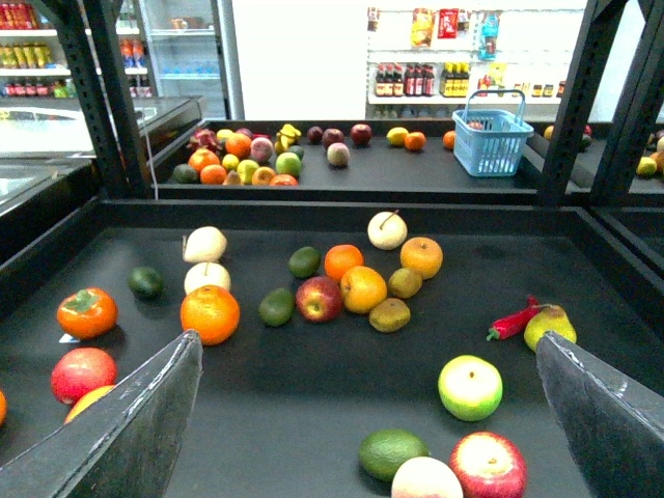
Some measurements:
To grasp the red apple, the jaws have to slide right.
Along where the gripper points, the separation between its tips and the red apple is 18.9 cm.
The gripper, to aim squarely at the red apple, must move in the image down.
